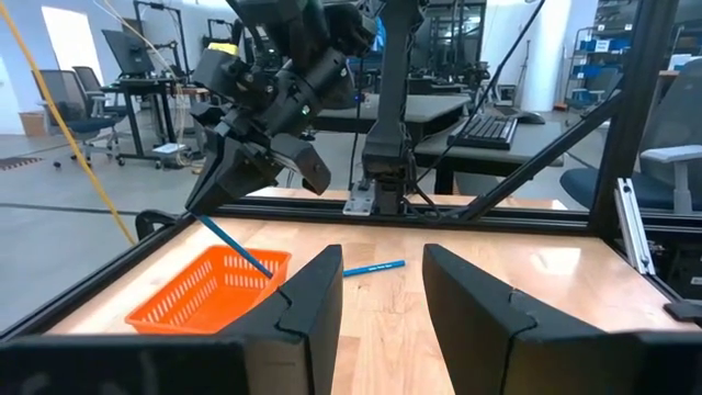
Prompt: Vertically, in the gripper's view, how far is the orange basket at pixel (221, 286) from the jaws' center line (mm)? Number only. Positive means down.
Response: +208

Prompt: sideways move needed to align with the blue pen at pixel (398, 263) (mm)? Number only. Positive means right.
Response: +54

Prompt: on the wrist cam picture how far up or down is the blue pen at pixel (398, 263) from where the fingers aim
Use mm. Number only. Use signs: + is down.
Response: +208

